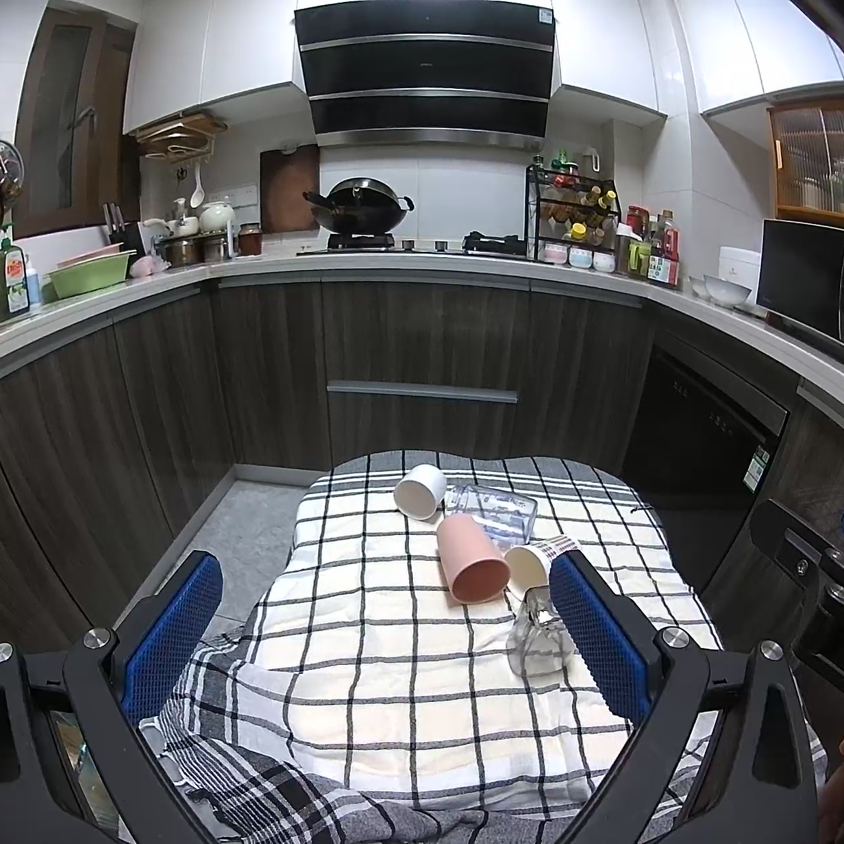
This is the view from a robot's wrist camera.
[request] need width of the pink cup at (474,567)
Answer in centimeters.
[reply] 6.6 centimetres.
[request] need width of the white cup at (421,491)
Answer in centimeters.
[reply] 8.3 centimetres.
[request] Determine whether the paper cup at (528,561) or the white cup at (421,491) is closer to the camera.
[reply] The paper cup.
